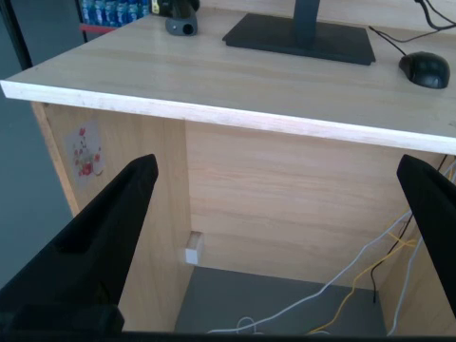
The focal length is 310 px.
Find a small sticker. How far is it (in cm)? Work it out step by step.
Position in the image: (83, 142)
Edge pixels: (68, 157), (101, 150)
Apparent span = sqrt((101 - 68)**2 + (157 - 150)**2) = 34 px
Real span ~ 5.0 cm
Depth = focal length * real span / apparent span = 310 * 5.0 / 34 = 45.6 cm
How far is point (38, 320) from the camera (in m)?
0.061
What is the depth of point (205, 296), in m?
1.096
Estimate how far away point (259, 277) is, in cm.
114.6
